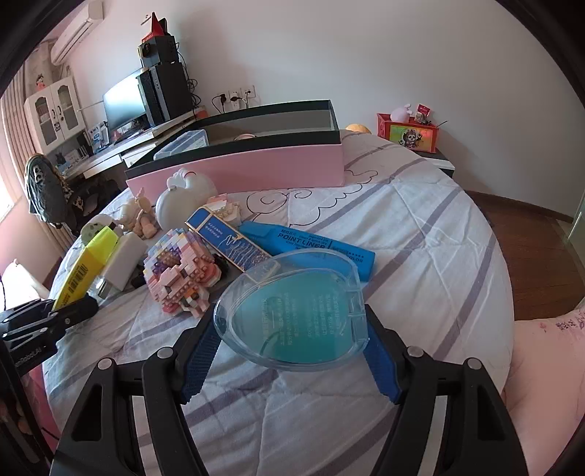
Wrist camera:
Input: How far is the surface at 345,360 to the striped bedspread near 420,238?
[A] 0.012m
[B] 0.054m
[C] 0.118m
[D] 0.025m
Output: [C] 0.118m
Input: How much is the distance from the pink block toy near 179,275 to the red box near 409,133?
[A] 1.269m
[B] 0.884m
Output: [A] 1.269m
Input: If I'm looking through this camera, how far away is the bed near 280,204?
[A] 0.132m
[B] 0.209m
Output: [B] 0.209m
Input: Is the surface at 233,84 or is the pink block toy near 179,275 the farther one from the camera?
[A] the pink block toy near 179,275
[B] the surface at 233,84
Output: [B] the surface at 233,84
Input: Tell me the distance between the camera and the red box near 409,133.
[A] 0.249m
[B] 0.958m
[C] 0.488m
[D] 0.127m
Output: [B] 0.958m
Input: Can you tell how far the blue patterned case near 226,238 is from the camera?
[A] 0.151m
[B] 0.679m
[C] 1.441m
[D] 0.320m
Output: [A] 0.151m
Input: Work out how far the striped bedspread near 420,238 is from the camera's viewpoint.
[A] 0.232m
[B] 0.099m
[C] 0.151m
[D] 0.356m
Output: [C] 0.151m
